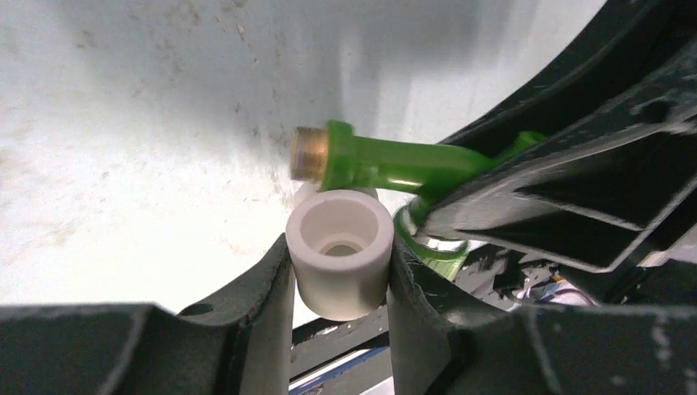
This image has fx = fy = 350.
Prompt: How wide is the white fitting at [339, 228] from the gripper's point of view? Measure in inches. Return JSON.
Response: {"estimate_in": 1.2}

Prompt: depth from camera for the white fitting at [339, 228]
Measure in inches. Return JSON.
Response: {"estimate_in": 4.9}

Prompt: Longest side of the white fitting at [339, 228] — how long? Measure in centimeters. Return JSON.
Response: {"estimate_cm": 4.4}

